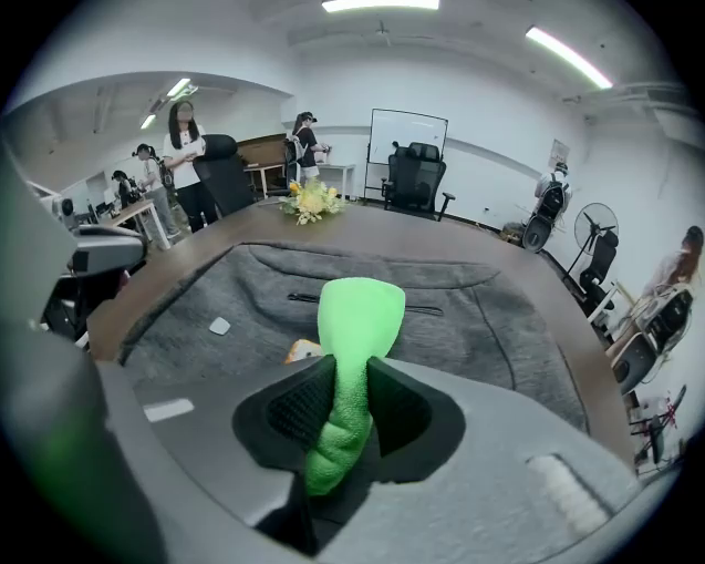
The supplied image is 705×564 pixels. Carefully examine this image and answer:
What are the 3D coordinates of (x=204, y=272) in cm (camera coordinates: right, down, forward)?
(-21.2, -1.2, 19.3)

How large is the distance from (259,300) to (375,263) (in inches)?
5.98

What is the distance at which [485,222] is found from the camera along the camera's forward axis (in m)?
2.624

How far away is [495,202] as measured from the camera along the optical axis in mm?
2332

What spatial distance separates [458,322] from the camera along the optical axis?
0.493 feet

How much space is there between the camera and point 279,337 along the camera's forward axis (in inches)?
6.37

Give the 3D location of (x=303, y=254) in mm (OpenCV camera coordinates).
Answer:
(-70, -39, 232)

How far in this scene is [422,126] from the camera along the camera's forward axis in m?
1.844

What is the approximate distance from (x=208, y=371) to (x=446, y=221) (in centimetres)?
347.0

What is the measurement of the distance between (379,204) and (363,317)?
3234mm

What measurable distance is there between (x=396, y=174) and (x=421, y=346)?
188.8cm

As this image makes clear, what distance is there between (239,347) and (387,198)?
173.3 cm

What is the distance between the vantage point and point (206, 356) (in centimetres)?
13.2

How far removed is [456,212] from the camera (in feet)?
8.945

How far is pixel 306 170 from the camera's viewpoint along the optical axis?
7.154 ft

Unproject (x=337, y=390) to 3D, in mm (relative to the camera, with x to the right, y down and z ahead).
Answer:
(-10, 71, 99)

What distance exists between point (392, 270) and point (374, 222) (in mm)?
323

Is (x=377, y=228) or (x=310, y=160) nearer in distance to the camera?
(x=377, y=228)

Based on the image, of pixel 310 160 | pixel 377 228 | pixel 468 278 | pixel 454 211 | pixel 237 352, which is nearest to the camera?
pixel 237 352

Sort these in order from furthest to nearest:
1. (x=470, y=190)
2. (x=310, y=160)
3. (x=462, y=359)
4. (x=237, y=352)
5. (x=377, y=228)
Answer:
1. (x=470, y=190)
2. (x=310, y=160)
3. (x=377, y=228)
4. (x=237, y=352)
5. (x=462, y=359)

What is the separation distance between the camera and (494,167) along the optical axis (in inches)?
78.15

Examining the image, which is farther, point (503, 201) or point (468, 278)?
point (503, 201)

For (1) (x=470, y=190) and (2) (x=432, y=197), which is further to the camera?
(1) (x=470, y=190)
